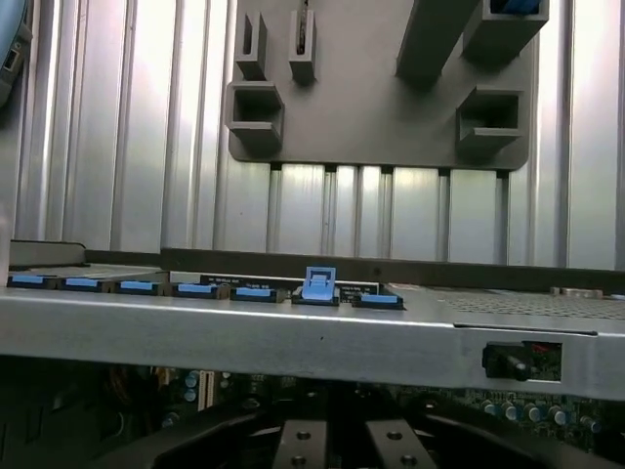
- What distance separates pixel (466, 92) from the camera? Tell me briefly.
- 0.268 m from the camera.
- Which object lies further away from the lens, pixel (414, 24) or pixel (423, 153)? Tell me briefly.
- Farther: pixel (423, 153)
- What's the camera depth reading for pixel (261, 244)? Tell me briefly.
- The camera is 0.279 m from pixel (261, 244).
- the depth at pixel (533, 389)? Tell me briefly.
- It's about 0.099 m away.
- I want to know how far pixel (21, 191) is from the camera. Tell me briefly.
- The depth is 0.292 m.
